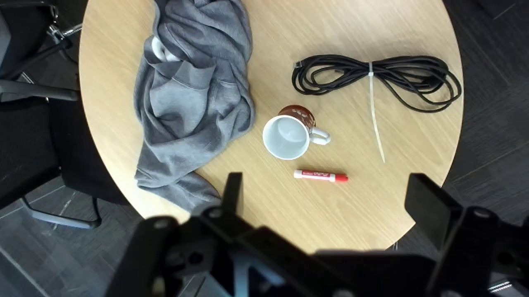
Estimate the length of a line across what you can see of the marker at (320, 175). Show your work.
True span ≈ 12.1 cm
Edge pixels: (294, 173), (348, 179)
Apparent span = √((348 − 294)² + (179 − 173)²) = 54 px
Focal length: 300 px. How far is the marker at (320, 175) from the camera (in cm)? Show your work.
Depth = focal length × true span / apparent span = 300 × 12.1 / 54 = 67.2 cm
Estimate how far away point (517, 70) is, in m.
1.174
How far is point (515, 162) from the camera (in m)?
1.286
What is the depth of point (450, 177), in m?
1.370
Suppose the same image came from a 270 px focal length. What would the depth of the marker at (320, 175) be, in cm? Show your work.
Depth = focal length × true span / apparent span = 270 × 12.1 / 54 = 60.5 cm
